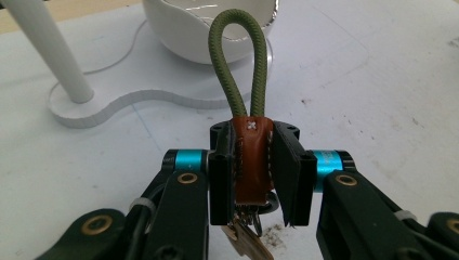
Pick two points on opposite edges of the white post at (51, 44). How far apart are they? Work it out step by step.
Physical size ≈ 1.9 cm
Opposite edges: (40, 53), (61, 38)
Size in the image = √((61 - 40)² + (53 - 38)²) = 26 px
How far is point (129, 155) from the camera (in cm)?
21.5
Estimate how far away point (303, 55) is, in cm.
32.2
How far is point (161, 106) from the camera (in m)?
0.246
